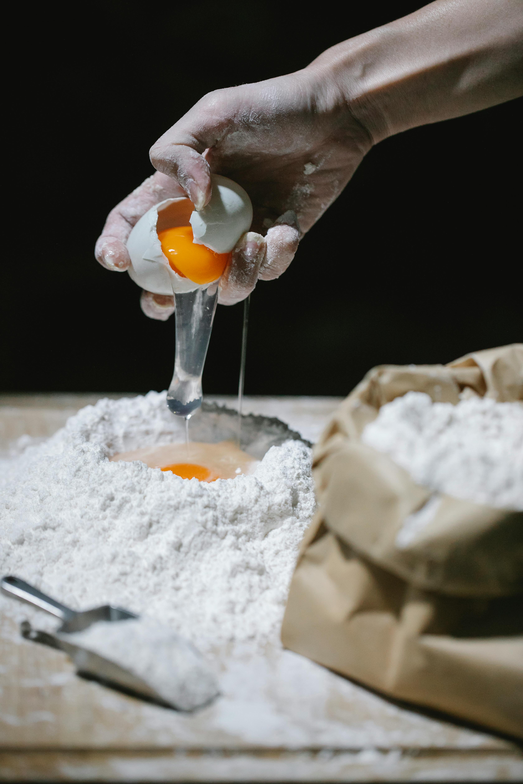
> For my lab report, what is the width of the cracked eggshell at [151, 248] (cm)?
4 cm
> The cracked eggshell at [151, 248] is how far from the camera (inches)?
16 in
